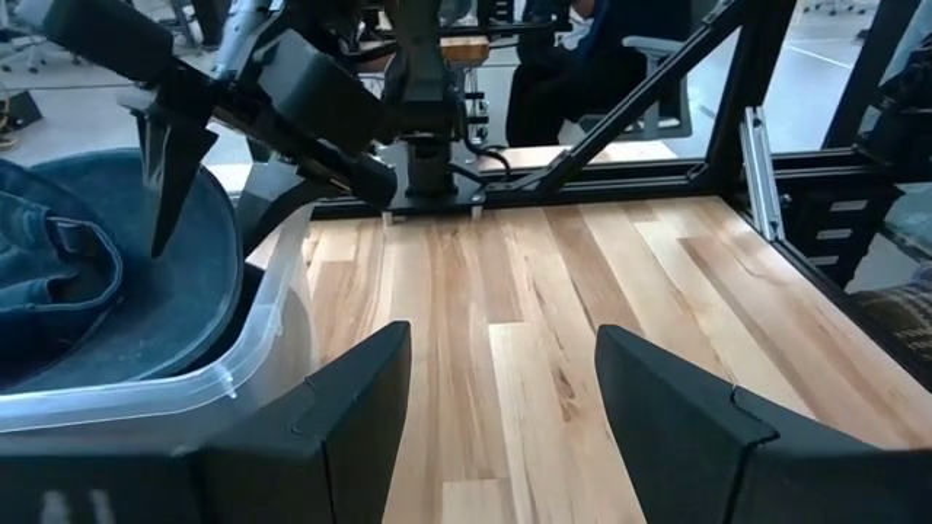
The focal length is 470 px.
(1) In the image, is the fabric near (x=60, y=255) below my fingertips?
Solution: no
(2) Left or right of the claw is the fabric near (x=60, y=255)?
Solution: left
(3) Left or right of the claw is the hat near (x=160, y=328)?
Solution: left
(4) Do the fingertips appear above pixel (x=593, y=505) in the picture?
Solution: yes
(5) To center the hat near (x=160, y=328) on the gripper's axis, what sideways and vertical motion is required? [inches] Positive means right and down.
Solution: (-6.9, 2.4)
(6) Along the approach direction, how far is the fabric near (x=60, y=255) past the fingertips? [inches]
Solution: 6.1
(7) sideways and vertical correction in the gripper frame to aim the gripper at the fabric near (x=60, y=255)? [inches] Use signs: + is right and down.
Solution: (-9.6, 1.2)
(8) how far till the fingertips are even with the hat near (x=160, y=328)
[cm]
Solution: 12.7
